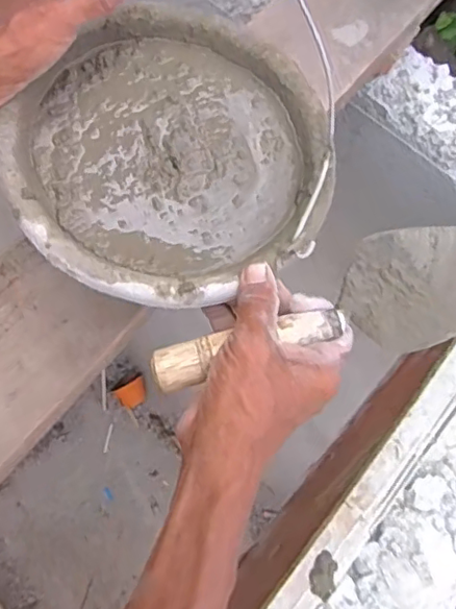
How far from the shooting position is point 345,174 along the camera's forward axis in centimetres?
87.6

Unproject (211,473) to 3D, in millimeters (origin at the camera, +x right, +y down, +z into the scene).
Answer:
(-11, 93, 359)

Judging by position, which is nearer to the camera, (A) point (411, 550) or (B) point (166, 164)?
(B) point (166, 164)

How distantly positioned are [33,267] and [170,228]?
7.14 inches

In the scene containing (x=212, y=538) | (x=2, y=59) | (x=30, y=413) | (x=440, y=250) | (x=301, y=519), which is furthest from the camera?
(x=301, y=519)

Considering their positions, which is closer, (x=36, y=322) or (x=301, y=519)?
(x=36, y=322)

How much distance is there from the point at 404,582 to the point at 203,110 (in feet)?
1.555

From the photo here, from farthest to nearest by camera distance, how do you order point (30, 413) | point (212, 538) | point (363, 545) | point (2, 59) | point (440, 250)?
point (363, 545), point (30, 413), point (440, 250), point (2, 59), point (212, 538)

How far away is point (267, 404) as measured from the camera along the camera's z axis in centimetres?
36.3

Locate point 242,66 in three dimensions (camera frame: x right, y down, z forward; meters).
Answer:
(0.012, -0.199, 0.474)

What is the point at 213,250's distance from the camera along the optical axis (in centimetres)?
43.9

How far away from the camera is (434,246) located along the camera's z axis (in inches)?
16.81

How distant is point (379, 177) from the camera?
861mm

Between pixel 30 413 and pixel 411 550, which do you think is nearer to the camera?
pixel 30 413

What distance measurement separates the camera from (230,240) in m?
0.441

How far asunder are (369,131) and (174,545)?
67.2 centimetres

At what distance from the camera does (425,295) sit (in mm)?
439

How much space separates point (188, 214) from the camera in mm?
442

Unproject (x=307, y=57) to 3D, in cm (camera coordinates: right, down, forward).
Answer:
(8.8, -27.5, 63.9)

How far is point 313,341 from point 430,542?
336 mm

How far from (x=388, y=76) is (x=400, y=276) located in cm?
47.8

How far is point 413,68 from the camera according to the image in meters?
0.799

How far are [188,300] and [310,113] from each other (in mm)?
181
